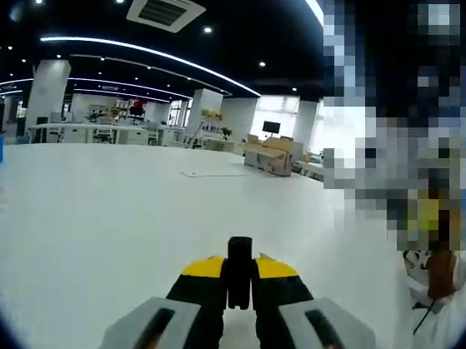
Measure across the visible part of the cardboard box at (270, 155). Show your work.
True span ≈ 25.2 cm
Edge pixels: (245, 153), (292, 158)
Apparent span = √((292 − 245)² + (158 − 153)²) = 47 px
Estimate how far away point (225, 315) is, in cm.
11.7
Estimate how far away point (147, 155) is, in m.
0.68
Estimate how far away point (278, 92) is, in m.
5.17
